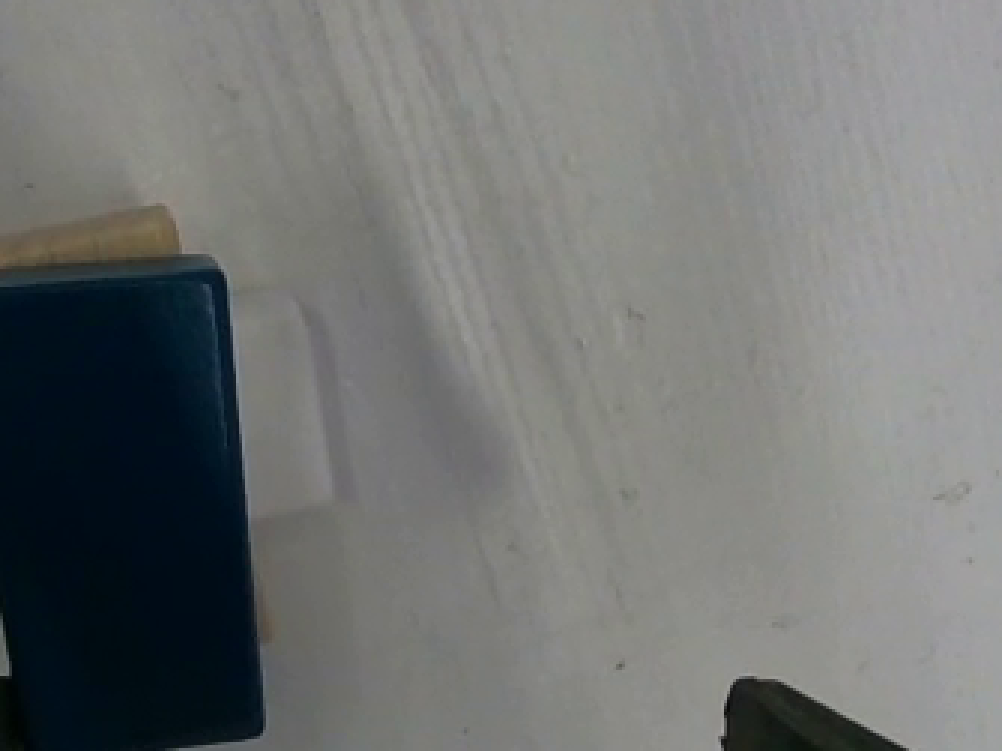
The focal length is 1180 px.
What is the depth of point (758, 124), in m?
0.175
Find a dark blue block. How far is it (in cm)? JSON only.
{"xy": [94, 369], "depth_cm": 12.7}
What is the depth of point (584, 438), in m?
0.188
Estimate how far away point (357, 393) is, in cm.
17.8
